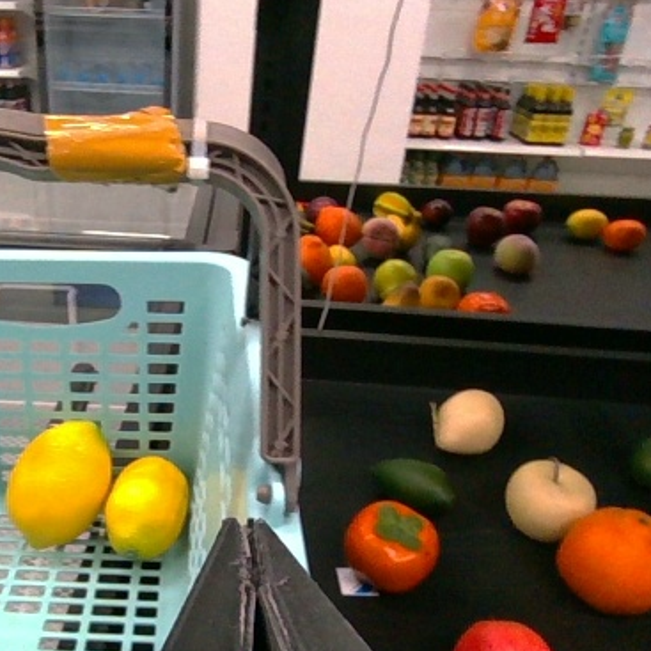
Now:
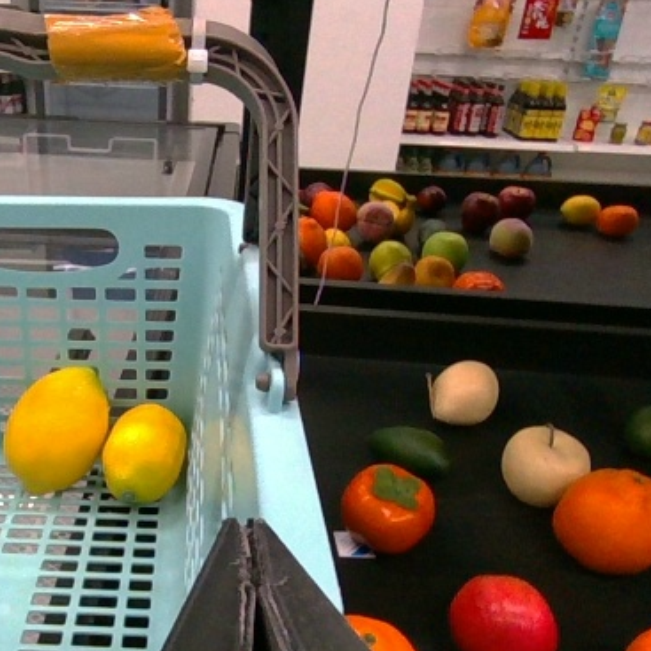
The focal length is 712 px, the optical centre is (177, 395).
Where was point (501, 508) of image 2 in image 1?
[505, 542]
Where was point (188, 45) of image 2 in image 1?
[189, 152]
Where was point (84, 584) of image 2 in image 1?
[86, 646]
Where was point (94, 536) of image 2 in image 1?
[97, 594]
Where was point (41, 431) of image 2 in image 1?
[44, 489]
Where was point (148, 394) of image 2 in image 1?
[150, 445]
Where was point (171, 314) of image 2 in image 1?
[173, 368]
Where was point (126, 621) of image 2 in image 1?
out of view
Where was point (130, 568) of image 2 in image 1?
[132, 629]
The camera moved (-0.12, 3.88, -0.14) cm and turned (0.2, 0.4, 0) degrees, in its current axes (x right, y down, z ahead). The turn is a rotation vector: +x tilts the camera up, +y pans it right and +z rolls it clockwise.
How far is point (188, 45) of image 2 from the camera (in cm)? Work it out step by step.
Same point in image 1: (189, 152)
Lens distortion: small
With the camera's turn undone = (189, 152) rotated by (-0.2, -0.4, 0) degrees = (184, 155)
Shift in y = 155 − 45 = 110 px
Pixels from centre = 155 − 395 = -240 px
Depth = (focal length × move down − pixels from centre × move ahead) / shift = (712 × 3.88 − (-240) × (-0.14)) / 110 = (2762.56 − 33.6) / 110 = 2728.96 / 110 = 24.8 cm
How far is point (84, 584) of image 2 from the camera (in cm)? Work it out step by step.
Same point in image 1: (86, 646)
Lens distortion: small
With the camera's turn undone = (86, 646) rotated by (-0.2, -0.4, 0) degrees = (81, 649)
Shift in y = 649 − 584 = 65 px
Pixels from centre = 649 − 395 = 254 px
Depth = (focal length × move down − pixels from centre × move ahead) / shift = (712 × 3.88 − 254 × (-0.14)) / 65 = (2762.56 − (-35.56)) / 65 = 2798.12 / 65 = 43.0 cm
